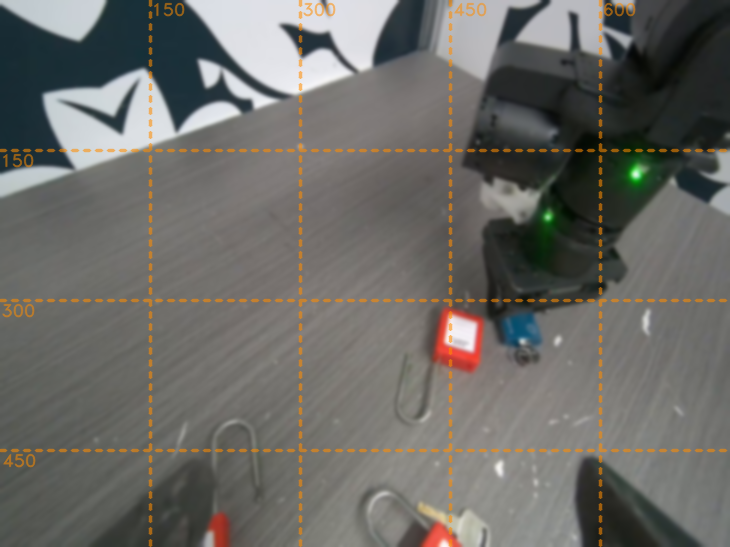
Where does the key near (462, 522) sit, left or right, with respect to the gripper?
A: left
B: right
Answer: B
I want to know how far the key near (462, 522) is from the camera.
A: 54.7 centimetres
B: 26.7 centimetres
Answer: B
